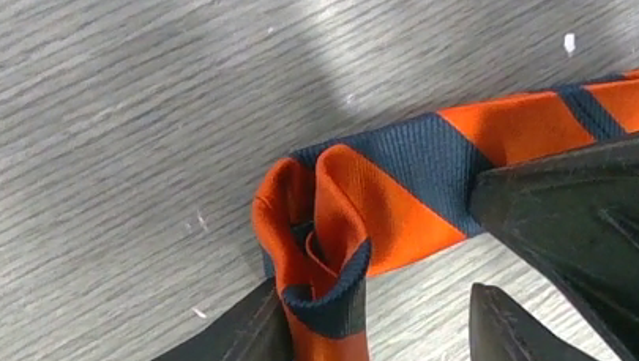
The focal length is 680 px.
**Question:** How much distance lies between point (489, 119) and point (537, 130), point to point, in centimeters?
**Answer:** About 1.3 cm apart.

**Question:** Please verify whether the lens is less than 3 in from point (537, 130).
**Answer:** No.

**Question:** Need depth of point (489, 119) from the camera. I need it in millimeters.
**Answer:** Roughly 163 mm from the viewpoint.

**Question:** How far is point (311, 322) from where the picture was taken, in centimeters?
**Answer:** 12.6 cm or so.

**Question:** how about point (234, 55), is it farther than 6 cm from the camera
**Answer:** Yes.

